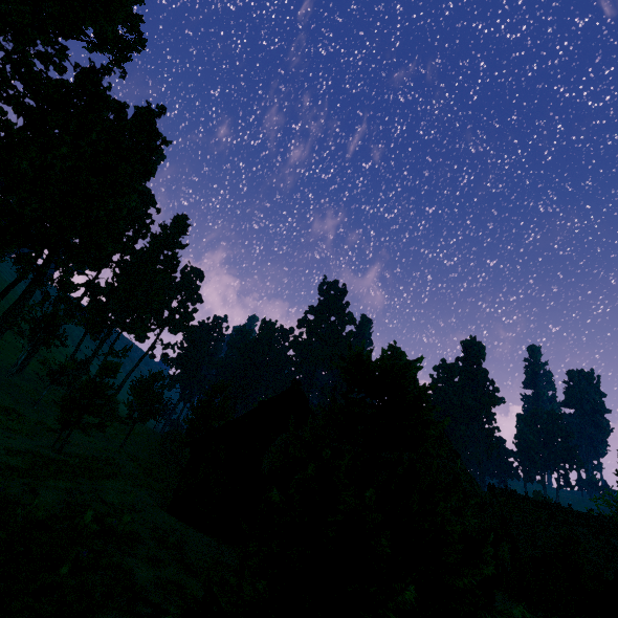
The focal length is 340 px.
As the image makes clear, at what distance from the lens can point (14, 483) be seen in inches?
382

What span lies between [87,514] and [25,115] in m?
26.3

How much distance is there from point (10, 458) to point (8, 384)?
30252mm

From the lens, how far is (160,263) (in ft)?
181

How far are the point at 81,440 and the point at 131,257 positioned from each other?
24.1m

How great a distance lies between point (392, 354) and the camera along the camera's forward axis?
2535 mm

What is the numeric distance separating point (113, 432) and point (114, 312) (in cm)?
1621

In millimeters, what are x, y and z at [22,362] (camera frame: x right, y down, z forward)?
(-35311, 6594, 42317)

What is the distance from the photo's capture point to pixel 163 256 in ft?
191

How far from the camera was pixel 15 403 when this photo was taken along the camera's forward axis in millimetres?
31489

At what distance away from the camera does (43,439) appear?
27.3 m

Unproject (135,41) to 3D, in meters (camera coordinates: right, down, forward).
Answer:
(-13.39, -20.79, 25.58)

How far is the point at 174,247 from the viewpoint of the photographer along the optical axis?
2273 inches

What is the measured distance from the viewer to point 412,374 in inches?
95.1

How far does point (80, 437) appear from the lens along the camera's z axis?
1276 inches

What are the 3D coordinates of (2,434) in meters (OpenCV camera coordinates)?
(-20.34, 8.29, 22.96)
